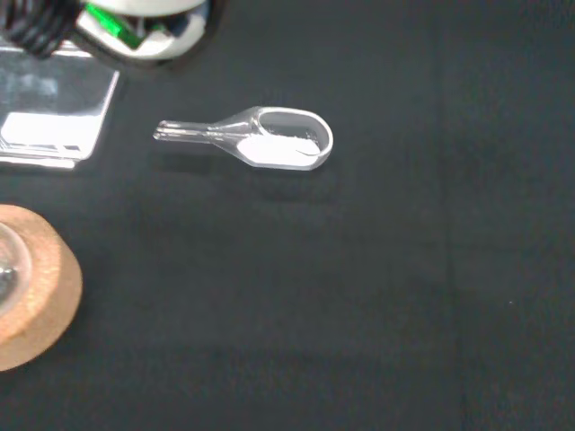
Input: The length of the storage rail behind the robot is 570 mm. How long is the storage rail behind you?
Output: The storage rail is 570 mm long.
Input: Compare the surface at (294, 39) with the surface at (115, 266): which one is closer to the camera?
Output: surface at (115, 266)
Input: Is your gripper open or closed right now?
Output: Can't tell from this view.
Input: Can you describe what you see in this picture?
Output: A clear, scoop-like piece with a narrow tubular end lies on a dark surface, with a clear tray and a round cork ring partly in view on the left and part of a white and black device at the top.
